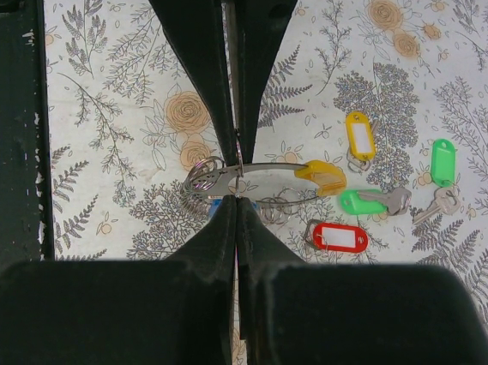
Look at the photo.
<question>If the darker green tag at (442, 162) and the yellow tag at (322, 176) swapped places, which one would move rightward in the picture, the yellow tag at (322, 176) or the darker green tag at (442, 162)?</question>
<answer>the yellow tag</answer>
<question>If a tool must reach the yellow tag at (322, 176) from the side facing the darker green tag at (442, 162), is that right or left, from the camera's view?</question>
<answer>right</answer>
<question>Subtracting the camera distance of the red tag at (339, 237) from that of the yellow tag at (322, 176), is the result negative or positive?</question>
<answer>negative</answer>
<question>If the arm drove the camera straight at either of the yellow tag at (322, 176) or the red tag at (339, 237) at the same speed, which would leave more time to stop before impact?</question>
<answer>the red tag</answer>
